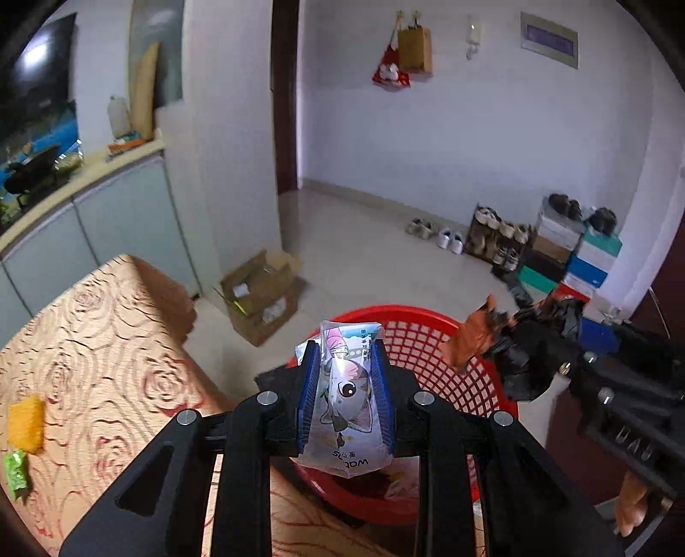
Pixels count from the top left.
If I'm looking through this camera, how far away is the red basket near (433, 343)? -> approx. 10.7 in
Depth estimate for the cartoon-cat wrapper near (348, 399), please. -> approx. 4.2 in
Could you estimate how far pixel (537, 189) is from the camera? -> approx. 48.9 in
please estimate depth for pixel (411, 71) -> approx. 47.0 in
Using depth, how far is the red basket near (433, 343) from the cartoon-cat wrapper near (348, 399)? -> approx. 7.5 in
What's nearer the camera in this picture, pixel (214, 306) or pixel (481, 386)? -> pixel (481, 386)
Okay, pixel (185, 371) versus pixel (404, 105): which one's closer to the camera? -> pixel (185, 371)
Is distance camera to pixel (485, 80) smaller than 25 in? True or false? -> false
